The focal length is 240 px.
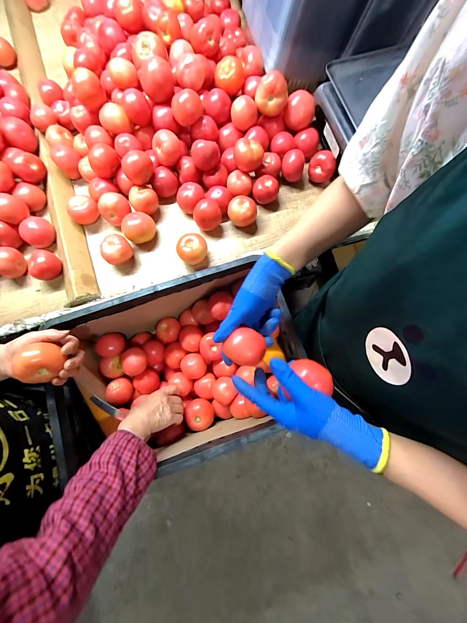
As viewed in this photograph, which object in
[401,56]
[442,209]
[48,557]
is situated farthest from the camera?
[401,56]

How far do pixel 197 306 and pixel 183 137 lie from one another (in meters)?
0.42

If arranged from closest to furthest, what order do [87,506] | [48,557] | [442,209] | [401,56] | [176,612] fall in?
[442,209] < [48,557] < [87,506] < [401,56] < [176,612]

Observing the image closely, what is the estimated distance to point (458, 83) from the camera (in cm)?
16.2

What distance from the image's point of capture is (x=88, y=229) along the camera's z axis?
1.918ft

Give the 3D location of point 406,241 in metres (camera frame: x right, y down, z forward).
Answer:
(0.153, -0.061, 0.210)

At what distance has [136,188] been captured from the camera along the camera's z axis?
0.55m

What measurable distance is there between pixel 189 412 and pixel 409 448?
0.41 metres

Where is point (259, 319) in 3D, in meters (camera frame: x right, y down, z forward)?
(0.041, 0.015, 0.380)

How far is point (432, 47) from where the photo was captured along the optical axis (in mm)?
197

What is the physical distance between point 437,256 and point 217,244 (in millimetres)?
452

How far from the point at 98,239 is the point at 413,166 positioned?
0.62 m

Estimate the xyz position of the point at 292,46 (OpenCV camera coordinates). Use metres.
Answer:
(0.137, -0.609, 0.571)

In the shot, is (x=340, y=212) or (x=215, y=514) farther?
(x=215, y=514)

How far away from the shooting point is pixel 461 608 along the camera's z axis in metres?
0.91

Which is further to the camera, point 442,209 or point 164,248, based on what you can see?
point 164,248

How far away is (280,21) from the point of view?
53.7 cm

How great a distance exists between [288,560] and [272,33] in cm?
175.0

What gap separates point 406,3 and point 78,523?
1.11 metres

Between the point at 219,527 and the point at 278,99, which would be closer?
the point at 278,99

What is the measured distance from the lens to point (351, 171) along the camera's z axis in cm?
30.1

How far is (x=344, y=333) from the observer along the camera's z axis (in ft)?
1.09

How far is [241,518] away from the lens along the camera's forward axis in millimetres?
1030
